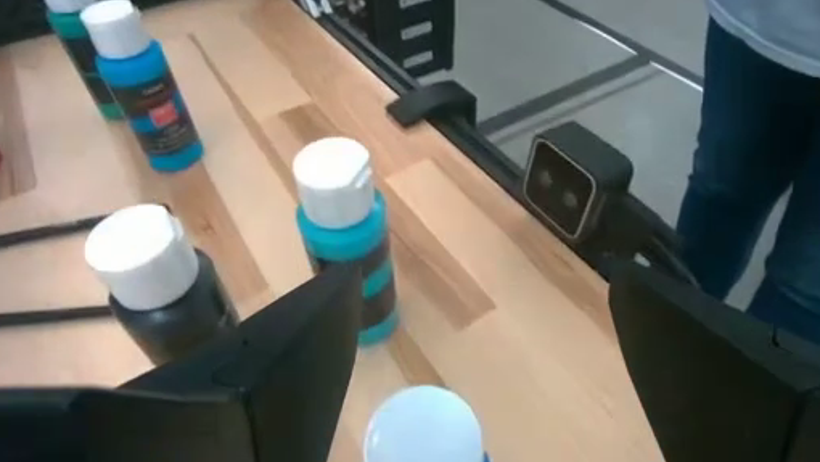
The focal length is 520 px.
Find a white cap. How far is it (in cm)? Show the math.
Position in the image: (140, 253)
Endpoints: (111, 214), (177, 298)
Apparent size = sqrt((177 - 111)^2 + (298 - 214)^2) = 107 px
True size: about 3.4 cm
Distance from the camera = focal length * true size / apparent size = 520 * 3.4 / 107 = 16.5 cm
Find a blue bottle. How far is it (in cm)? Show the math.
Position in the image: (135, 74)
Endpoints: (101, 2), (183, 167)
Apparent size = sqrt((183 - 101)^2 + (167 - 2)^2) = 184 px
True size: about 10.1 cm
Distance from the camera = focal length * true size / apparent size = 520 * 10.1 / 184 = 28.5 cm
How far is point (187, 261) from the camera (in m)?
0.17
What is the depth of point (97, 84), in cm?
34.5
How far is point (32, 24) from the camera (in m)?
0.44
